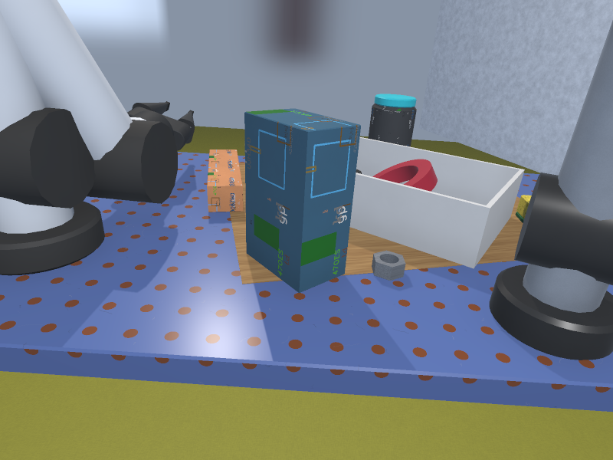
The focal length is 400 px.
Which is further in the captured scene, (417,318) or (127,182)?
(127,182)

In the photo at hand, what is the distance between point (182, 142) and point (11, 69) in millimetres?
282

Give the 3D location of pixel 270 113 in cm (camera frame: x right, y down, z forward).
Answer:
(-3.5, -11.3, 39.0)

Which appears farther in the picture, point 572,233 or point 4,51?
point 4,51

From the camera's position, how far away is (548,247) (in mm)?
315

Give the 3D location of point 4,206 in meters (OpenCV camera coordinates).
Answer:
(-0.295, -0.023, 0.390)

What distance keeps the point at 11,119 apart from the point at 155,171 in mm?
148

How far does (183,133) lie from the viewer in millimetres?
624

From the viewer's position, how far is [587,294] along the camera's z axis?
1.060ft

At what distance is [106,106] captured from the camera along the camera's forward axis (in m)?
0.421

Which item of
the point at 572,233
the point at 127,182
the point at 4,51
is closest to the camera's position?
the point at 572,233

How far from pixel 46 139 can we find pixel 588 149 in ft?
1.486

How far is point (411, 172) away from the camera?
59.4 centimetres

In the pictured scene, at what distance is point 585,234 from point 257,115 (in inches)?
11.44

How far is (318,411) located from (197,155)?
88.9cm

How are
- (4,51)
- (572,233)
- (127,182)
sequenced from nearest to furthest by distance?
(572,233) → (4,51) → (127,182)

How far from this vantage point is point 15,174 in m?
0.359

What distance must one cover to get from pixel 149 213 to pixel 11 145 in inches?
8.13

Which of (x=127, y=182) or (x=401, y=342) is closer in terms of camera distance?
(x=401, y=342)

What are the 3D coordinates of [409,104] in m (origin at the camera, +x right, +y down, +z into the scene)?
(0.186, -0.227, 0.722)

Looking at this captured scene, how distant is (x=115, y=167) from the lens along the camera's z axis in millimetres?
443

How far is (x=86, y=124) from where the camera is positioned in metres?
0.413

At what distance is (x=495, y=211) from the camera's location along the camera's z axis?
0.465 m
